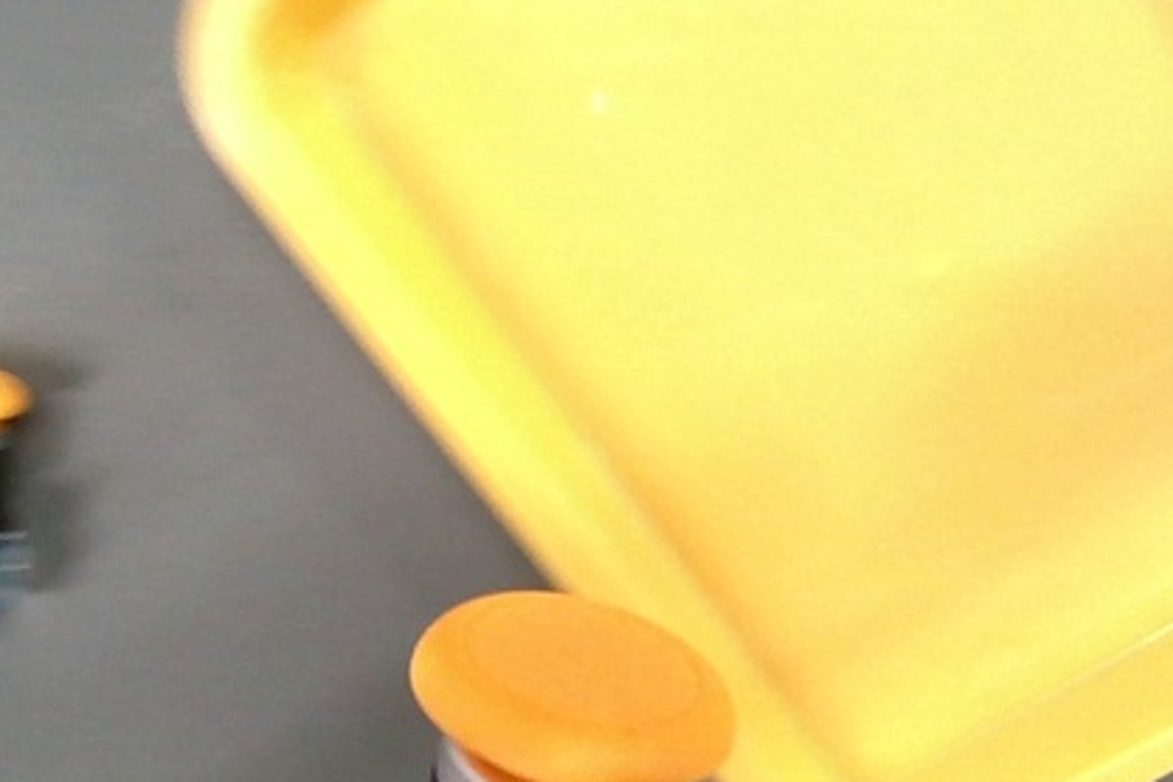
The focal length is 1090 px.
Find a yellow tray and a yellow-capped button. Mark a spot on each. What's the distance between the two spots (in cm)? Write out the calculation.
Yellow tray: pixel (895, 240), depth ~ 30.0 cm
Yellow-capped button: pixel (578, 699), depth ~ 12.5 cm
Offset in the image plane ~ 13.2 cm
Depth offset = 30.0 - 12.5 = 17.5 cm
Total distance = sqrt(offset in the image plane**2 + depth offset**2) = sqrt(13.2**2 + 17.5**2) = 21.9 cm
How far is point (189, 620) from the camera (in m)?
0.350
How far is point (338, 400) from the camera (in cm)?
32.3
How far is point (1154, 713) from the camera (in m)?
0.328
